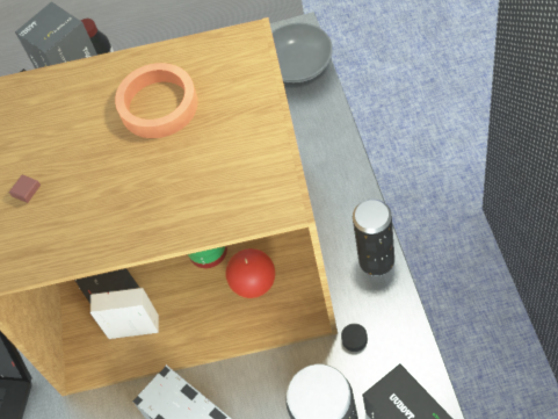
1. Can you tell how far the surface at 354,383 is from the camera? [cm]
around 133 centimetres
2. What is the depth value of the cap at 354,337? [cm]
around 135 centimetres
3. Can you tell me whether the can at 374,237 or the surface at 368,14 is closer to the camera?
the can at 374,237
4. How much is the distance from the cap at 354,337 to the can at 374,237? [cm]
around 15 centimetres
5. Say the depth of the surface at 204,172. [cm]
around 116 centimetres
